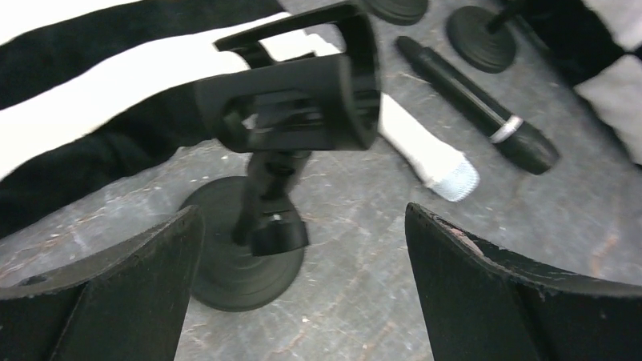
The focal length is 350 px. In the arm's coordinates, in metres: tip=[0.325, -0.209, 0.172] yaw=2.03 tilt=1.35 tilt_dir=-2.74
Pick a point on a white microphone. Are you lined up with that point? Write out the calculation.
White microphone: pixel (447, 173)
Where the gripper would land if it went straight down: (303, 213)
Error right in the image ≈ 0.171 m
Error up in the image ≈ 0.094 m
Image right, in the arm's axes = (cos(yaw), sin(yaw)) = (cos(2.03), sin(2.03)) = (-0.443, 0.896)
Image up, in the arm's axes = (-sin(yaw), cos(yaw)) = (-0.896, -0.443)
Move = error right × image right + error up × image up = 0.171 × (-0.443, 0.896) + 0.094 × (-0.896, -0.443) = (-0.160, 0.112) m
Goal = tip + move = (0.325, -0.209) + (-0.160, 0.112) = (0.165, -0.097) m
Distance to move = √((-0.160)² + 0.112²) = 0.195 m
Lined up (within 0.02 m)? 0.195 ≥ 0.02, so no
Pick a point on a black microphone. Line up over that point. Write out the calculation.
Black microphone: pixel (518, 140)
Where the gripper would land if it went straight down: (303, 213)
Error right in the image ≈ 0.283 m
Error up in the image ≈ 0.152 m
Image right, in the arm's axes = (cos(yaw), sin(yaw)) = (cos(2.03), sin(2.03)) = (-0.443, 0.896)
Image up, in the arm's axes = (-sin(yaw), cos(yaw)) = (-0.896, -0.443)
Move = error right × image right + error up × image up = 0.283 × (-0.443, 0.896) + 0.152 × (-0.896, -0.443) = (-0.262, 0.186) m
Goal = tip + move = (0.325, -0.209) + (-0.262, 0.186) = (0.063, -0.023) m
Distance to move = √((-0.262)² + 0.186²) = 0.321 m
Already lined up (within 0.02 m)? 0.321 ≥ 0.02, so no
